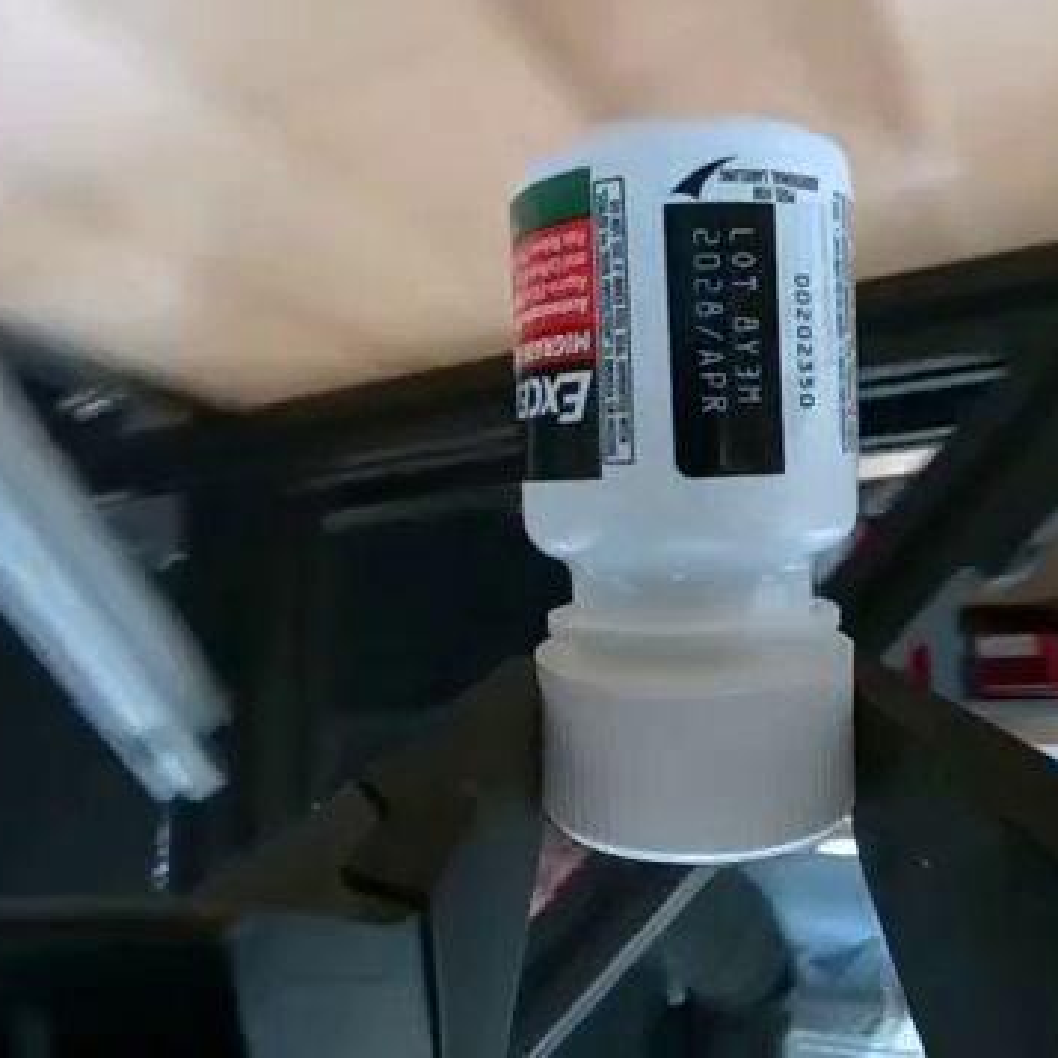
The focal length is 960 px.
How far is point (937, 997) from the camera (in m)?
0.082
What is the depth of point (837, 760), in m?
0.092
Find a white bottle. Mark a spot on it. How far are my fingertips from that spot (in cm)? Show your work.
Where the fingertips would meet: pixel (712, 693), depth ≈ 10.9 cm
White bottle: pixel (683, 226), depth ≈ 8.2 cm
Ahead = object depth - fingertip depth = 8.2 - 10.9 = -2.7 cm
Right of the fingertips ≈ -0.5 cm
Down from the fingertips ≈ -4.4 cm
Distance = √(ahead² + right² + down²) = √((-2.7)² + (-0.5)² + (-4.4)²) = 5.2 cm
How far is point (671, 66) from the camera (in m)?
0.134
